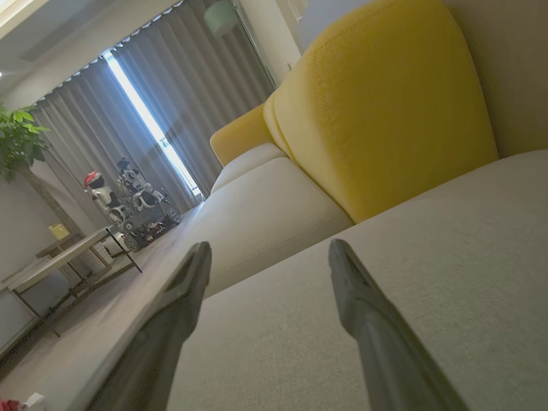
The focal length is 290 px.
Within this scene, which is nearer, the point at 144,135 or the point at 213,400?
the point at 213,400

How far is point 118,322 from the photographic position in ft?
5.405

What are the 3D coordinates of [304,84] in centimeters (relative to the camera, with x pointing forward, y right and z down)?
(59.7, 6.1, -23.9)

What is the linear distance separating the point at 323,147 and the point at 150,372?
0.601 metres

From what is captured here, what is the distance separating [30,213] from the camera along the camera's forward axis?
3.028 m

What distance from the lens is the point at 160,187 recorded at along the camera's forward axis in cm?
379.0

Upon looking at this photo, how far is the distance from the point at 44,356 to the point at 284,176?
6.462 feet

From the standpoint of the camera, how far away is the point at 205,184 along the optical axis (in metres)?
3.881

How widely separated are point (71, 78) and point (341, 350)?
4.404 meters

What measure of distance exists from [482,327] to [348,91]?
0.444 metres

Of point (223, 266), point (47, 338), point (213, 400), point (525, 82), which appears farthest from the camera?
point (47, 338)

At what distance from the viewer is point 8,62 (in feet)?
9.921

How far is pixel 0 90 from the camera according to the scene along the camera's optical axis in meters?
3.301

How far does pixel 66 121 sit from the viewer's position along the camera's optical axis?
360.2 centimetres

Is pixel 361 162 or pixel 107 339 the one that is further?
pixel 107 339

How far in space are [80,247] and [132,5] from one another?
2.823 metres

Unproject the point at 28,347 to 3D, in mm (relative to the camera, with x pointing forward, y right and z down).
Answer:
(2094, -1909, 1098)

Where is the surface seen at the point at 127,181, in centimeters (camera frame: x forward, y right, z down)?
(343.7, -173.3, -28.1)

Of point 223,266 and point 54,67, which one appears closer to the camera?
point 223,266

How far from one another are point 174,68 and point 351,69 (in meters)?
3.555

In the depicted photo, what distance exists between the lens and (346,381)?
0.230m

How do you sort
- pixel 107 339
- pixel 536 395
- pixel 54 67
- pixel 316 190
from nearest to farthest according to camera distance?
pixel 536 395, pixel 316 190, pixel 107 339, pixel 54 67

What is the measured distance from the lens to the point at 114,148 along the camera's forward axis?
3.698m
